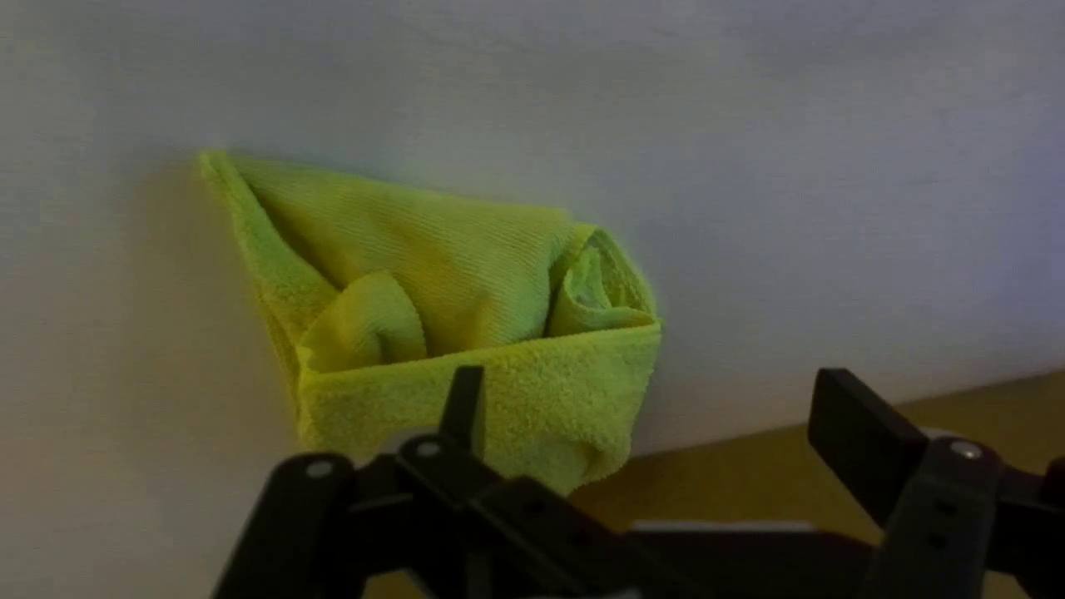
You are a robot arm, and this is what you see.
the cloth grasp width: 9.4 cm
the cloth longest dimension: 16.2 cm
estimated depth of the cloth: 22.6 cm
